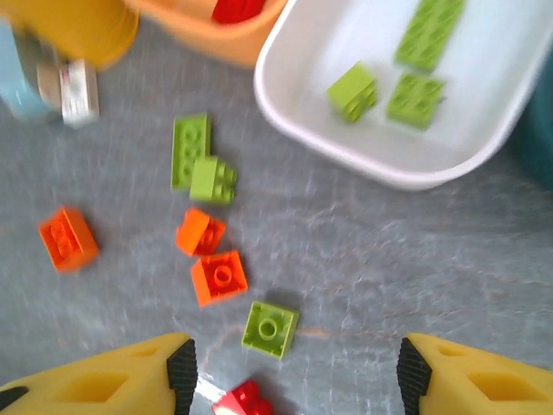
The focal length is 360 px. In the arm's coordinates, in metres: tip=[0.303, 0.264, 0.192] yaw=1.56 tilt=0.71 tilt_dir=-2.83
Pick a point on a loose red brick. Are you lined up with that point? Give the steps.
Loose red brick: pixel (248, 410)
Going straight down, the gripper lands at: (360, 314)
Gap right in the image ~ -0.074 m
Gap up in the image ~ -0.062 m
Image right, in the arm's axes = (cos(yaw), sin(yaw)) = (cos(1.56), sin(1.56)) = (0.011, 1.000)
Image up, in the arm's axes = (-sin(yaw), cos(yaw)) = (-1.000, 0.011)
Move = gap right * image right + gap up * image up = -0.074 * (0.011, 1.000) + (-0.062) * (-1.000, 0.011) = (0.061, -0.075) m
New position = tip + move = (0.303, 0.264) + (0.061, -0.075) = (0.364, 0.189) m
Length of the move = sqrt(0.061**2 + (-0.075)**2) = 0.097 m
Lined up (within 0.02 m)? 0.097 >= 0.02, so no
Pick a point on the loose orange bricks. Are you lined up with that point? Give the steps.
Loose orange bricks: pixel (219, 276)
Going straight down, the gripper lands at: (360, 314)
Gap right in the image ~ -0.102 m
Gap up in the image ~ 0.028 m
Image right, in the arm's axes = (cos(yaw), sin(yaw)) = (cos(1.56), sin(1.56)) = (0.011, 1.000)
Image up, in the arm's axes = (-sin(yaw), cos(yaw)) = (-1.000, 0.011)
Move = gap right * image right + gap up * image up = -0.102 * (0.011, 1.000) + 0.028 * (-1.000, 0.011) = (-0.029, -0.102) m
New position = tip + move = (0.303, 0.264) + (-0.029, -0.102) = (0.274, 0.162) m
Length of the move = sqrt((-0.029)**2 + (-0.102)**2) = 0.106 m
Lined up (within 0.02 m)? 0.106 >= 0.02, so no
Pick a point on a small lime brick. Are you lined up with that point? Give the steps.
Small lime brick: pixel (270, 328)
Going straight down, the gripper lands at: (360, 314)
Gap right in the image ~ -0.063 m
Gap up in the image ~ -0.010 m
Image right, in the arm's axes = (cos(yaw), sin(yaw)) = (cos(1.56), sin(1.56)) = (0.011, 1.000)
Image up, in the arm's axes = (-sin(yaw), cos(yaw)) = (-1.000, 0.011)
Move = gap right * image right + gap up * image up = -0.063 * (0.011, 1.000) + (-0.010) * (-1.000, 0.011) = (0.009, -0.063) m
New position = tip + move = (0.303, 0.264) + (0.009, -0.063) = (0.312, 0.201) m
Length of the move = sqrt(0.009**2 + (-0.063)**2) = 0.064 m
Lined up (within 0.02 m)? 0.064 >= 0.02, so no
